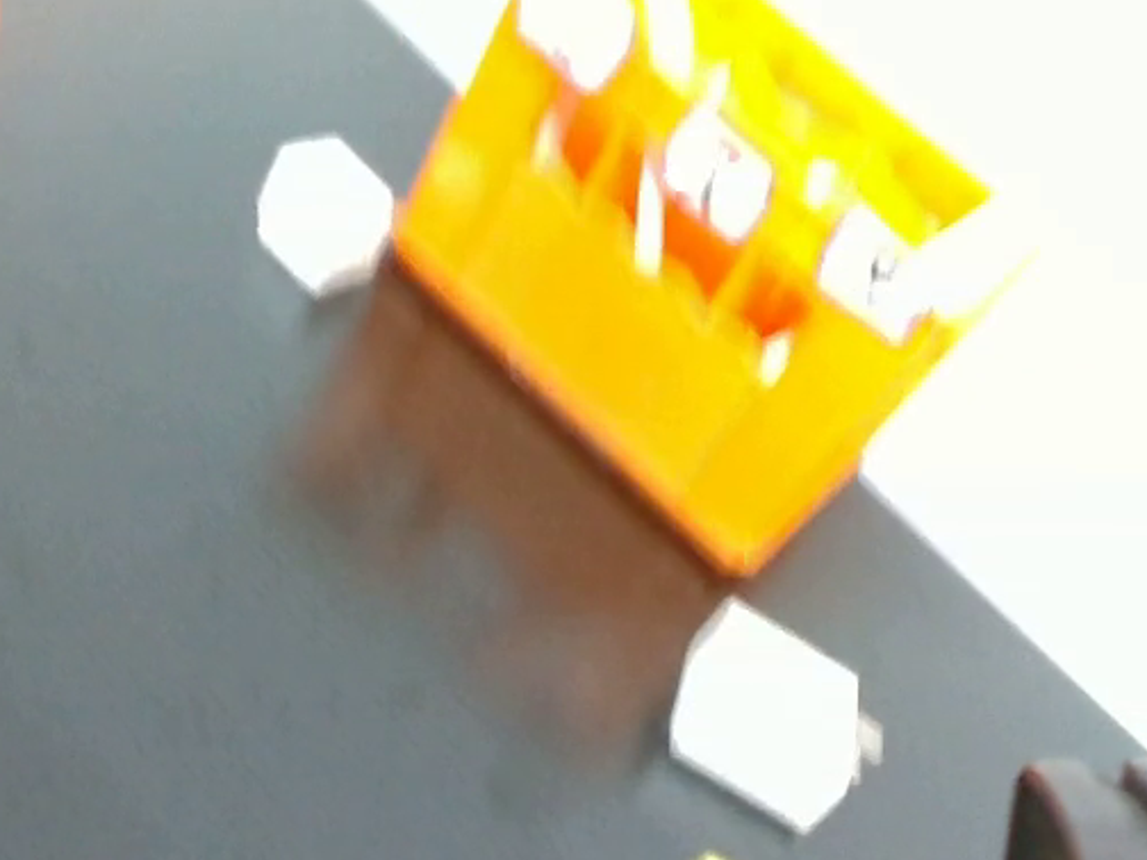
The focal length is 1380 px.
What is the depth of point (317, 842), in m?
0.37
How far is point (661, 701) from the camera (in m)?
0.47
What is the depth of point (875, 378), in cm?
48.6
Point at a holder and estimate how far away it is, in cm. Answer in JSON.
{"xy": [613, 342], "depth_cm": 53.1}
